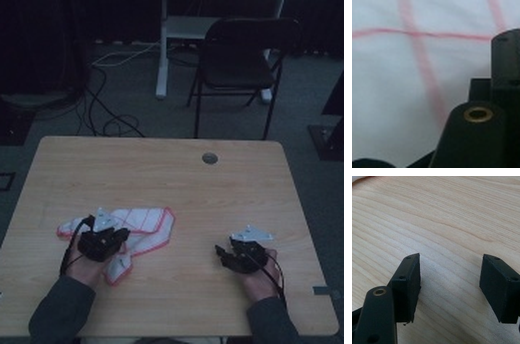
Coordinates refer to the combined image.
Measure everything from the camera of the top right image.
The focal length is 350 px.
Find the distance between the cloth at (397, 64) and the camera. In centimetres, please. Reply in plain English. From where the picture was taken, the cloth at (397, 64) is about 17.6 cm away.
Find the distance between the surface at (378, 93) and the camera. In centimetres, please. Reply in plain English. From where the picture was taken, the surface at (378, 93) is about 17.0 cm away.
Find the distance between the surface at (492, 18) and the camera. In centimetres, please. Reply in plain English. From where the picture was taken, the surface at (492, 18) is about 18.3 cm away.
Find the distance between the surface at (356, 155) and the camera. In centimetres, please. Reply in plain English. From where the picture was taken, the surface at (356, 155) is about 15.8 cm away.
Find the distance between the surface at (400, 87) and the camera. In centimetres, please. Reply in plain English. From where the picture was taken, the surface at (400, 87) is about 17.1 cm away.
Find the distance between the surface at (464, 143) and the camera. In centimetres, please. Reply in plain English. From where the picture was taken, the surface at (464, 143) is about 6.6 cm away.
